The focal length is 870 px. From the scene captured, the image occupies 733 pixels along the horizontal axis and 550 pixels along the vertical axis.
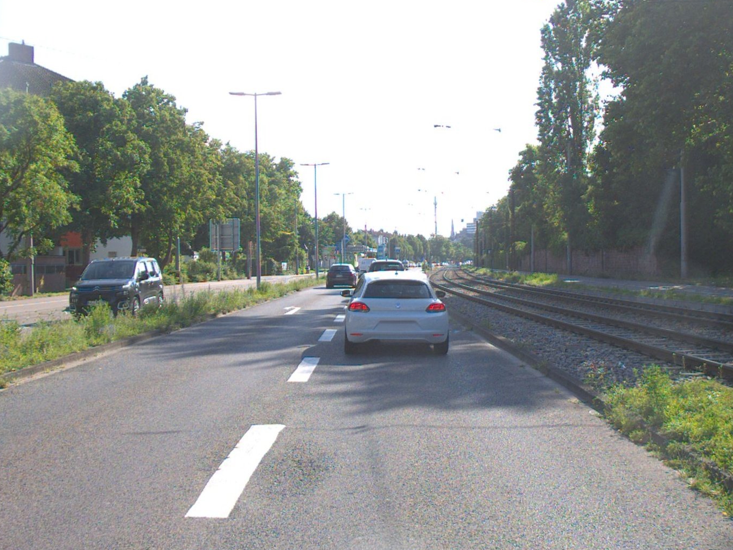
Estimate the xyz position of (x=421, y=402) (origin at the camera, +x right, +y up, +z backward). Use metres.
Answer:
(0.62, -1.35, -9.72)

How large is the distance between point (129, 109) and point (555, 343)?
146 feet

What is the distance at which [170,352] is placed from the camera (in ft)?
52.7

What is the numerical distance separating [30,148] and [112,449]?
35649mm

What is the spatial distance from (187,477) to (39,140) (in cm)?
3823

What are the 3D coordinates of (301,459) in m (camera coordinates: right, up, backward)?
(-0.51, -1.41, -7.04)

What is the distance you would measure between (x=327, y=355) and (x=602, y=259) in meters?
47.3

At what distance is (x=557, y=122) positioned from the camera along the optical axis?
71261 millimetres

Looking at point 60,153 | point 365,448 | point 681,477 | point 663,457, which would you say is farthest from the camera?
point 60,153

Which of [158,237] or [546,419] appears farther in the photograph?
[158,237]

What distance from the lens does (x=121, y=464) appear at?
274 inches

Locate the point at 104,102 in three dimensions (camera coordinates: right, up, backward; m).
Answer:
(-16.19, 10.20, -54.65)

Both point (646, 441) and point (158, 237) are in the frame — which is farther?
point (158, 237)

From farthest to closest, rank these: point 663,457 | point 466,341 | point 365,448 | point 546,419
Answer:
point 466,341
point 546,419
point 365,448
point 663,457

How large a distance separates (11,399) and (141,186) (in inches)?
2166

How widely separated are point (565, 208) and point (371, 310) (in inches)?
2357

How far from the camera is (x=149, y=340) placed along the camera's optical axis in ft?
59.0

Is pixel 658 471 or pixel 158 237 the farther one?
pixel 158 237

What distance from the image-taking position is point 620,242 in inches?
2007

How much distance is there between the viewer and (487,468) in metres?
6.65

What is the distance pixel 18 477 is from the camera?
21.5 feet

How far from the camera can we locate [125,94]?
60690mm

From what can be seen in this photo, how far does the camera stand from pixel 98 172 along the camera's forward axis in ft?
183
